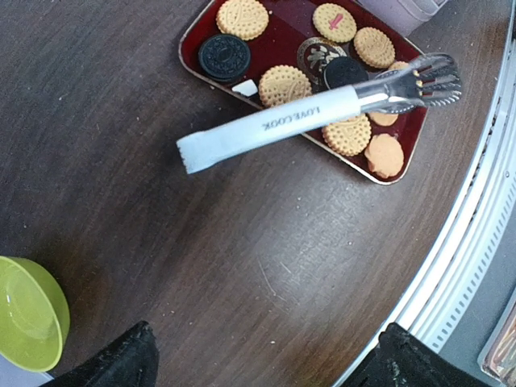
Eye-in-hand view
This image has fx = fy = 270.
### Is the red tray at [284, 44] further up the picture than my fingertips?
yes

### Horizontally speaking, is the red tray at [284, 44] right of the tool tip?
yes

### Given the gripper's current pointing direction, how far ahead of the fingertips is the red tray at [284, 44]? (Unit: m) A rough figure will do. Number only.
0.21

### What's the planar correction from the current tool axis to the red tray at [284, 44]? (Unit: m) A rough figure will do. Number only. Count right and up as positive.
[0.01, 0.13]

